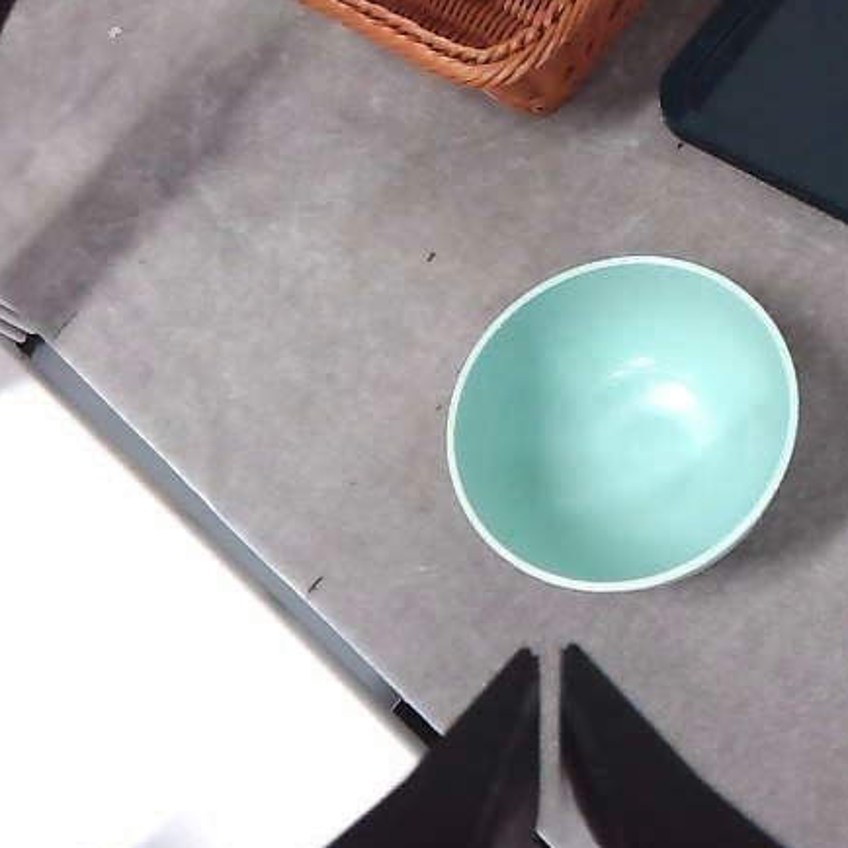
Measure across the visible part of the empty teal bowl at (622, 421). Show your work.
Physical size ~ 11.3 cm
Edge pixels: (448, 424), (796, 424)
Size in the image = 796 - 448 = 348 px
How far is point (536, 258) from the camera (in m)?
0.393
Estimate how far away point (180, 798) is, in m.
0.360
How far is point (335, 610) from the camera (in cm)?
36.6
